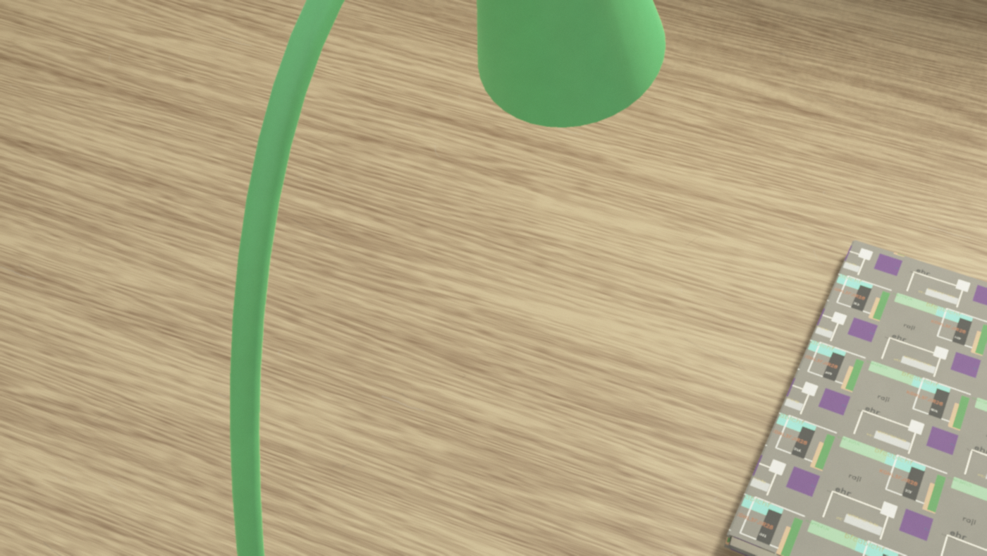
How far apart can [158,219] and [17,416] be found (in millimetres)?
171

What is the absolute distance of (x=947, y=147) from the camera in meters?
0.904

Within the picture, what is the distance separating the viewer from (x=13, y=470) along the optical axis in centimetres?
70.6

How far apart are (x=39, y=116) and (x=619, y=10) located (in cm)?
59.7

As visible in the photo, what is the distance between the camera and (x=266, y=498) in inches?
27.35

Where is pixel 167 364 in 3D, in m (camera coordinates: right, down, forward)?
(-0.192, 0.051, 0.760)

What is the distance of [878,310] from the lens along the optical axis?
77.8 cm

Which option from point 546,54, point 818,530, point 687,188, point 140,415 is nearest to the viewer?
point 546,54

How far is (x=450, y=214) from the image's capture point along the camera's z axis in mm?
852

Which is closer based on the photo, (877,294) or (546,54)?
(546,54)

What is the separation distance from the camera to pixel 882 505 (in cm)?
68.0

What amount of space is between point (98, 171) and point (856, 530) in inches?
21.34

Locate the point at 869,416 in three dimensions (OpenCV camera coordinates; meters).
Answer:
(0.210, 0.077, 0.721)

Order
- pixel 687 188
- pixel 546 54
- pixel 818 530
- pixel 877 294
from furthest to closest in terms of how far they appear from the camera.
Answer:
pixel 687 188 > pixel 877 294 > pixel 818 530 > pixel 546 54

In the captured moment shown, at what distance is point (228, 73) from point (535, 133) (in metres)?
0.236

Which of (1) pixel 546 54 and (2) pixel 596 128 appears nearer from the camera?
(1) pixel 546 54

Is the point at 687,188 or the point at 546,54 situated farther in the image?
the point at 687,188

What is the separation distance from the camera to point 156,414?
0.734 m

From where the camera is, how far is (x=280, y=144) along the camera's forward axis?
36.5 cm

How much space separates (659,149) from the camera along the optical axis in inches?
35.41

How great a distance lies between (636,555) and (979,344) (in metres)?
0.252

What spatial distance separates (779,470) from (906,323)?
0.465 feet

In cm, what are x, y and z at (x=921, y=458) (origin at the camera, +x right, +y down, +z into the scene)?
(23.3, 9.8, 70.1)
